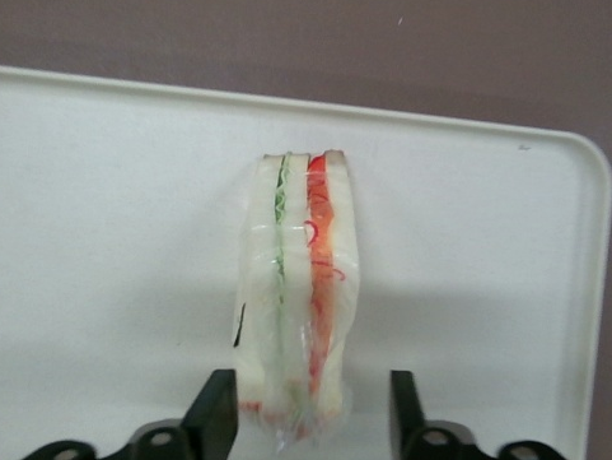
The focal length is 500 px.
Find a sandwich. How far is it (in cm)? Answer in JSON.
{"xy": [298, 292], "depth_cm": 20.9}
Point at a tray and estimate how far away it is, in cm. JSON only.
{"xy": [94, 241], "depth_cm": 25.9}
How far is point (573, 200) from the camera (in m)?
0.303
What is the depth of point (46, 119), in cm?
25.3
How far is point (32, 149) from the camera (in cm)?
25.2
